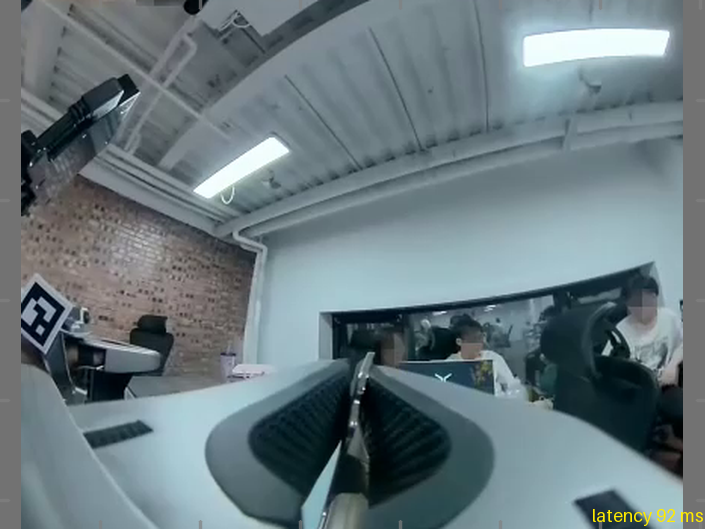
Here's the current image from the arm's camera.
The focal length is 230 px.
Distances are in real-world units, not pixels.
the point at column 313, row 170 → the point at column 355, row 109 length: 0.90m
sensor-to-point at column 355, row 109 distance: 1.64m
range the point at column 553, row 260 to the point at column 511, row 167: 1.02m
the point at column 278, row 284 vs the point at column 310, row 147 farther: the point at column 278, row 284
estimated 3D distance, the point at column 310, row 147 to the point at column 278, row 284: 1.72m
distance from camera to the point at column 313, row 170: 2.37m
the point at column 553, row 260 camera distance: 1.59m
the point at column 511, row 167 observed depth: 1.88m
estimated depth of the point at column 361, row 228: 2.57m
